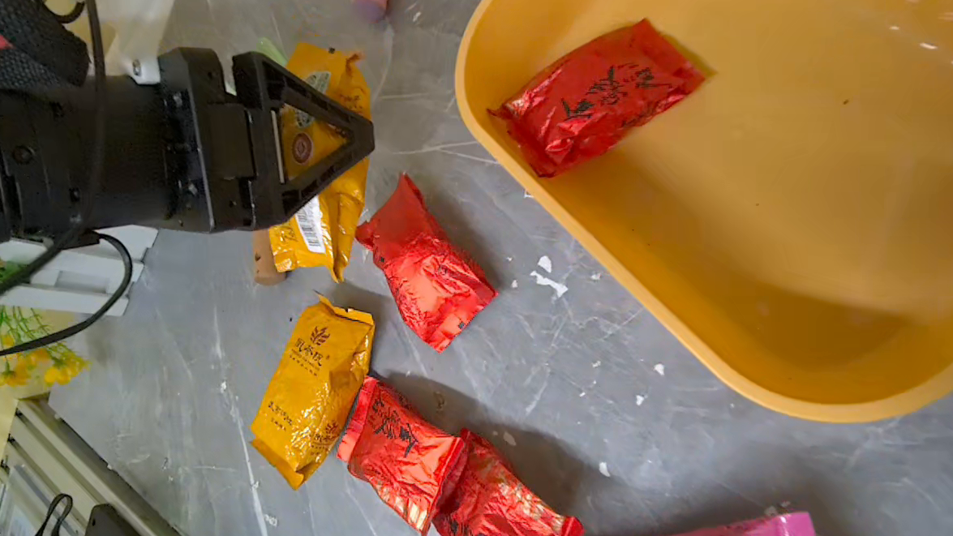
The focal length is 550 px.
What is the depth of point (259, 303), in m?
0.439
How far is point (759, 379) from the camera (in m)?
0.205
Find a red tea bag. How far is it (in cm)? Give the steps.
Position in the image: (621, 78)
Endpoints: (569, 53), (625, 134)
Size in the image = sqrt((625 - 569)^2 + (134 - 53)^2) = 98 px
True size: about 4.7 cm
Distance = focal length * true size / size in the image = 550 * 4.7 / 98 = 26.4 cm
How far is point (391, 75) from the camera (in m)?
0.397
